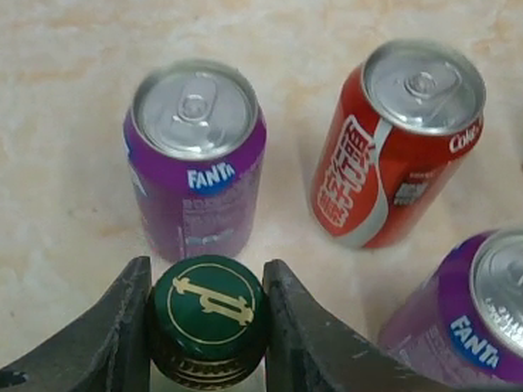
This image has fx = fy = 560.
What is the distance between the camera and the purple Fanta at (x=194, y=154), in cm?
Around 22.8 cm.
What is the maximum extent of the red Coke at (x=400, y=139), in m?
Around 0.118 m.
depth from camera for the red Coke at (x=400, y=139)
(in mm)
Around 236 mm.
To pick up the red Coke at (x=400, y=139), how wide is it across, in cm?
Around 6.3 cm.
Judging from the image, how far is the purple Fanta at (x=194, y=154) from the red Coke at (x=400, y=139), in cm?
Around 8.8 cm.
